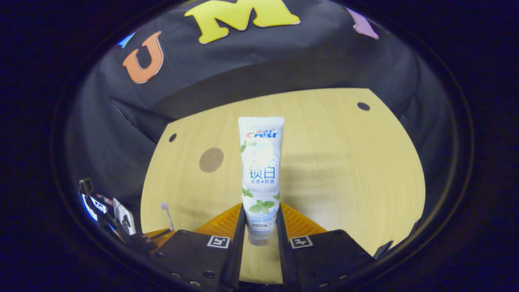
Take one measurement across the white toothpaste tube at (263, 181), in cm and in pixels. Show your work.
True span: about 3.5 cm
Opposite edges: (241, 181), (279, 181)
Apparent span = 279 - 241 = 38 px
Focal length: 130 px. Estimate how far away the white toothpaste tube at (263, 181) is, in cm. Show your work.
Distance = focal length * true span / apparent span = 130 * 3.5 / 38 = 12.0 cm
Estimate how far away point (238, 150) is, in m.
0.409
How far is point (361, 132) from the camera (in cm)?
33.5
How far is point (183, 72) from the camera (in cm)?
40.4
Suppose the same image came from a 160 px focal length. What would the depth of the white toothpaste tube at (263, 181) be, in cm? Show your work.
Distance = focal length * true span / apparent span = 160 * 3.5 / 38 = 14.7 cm
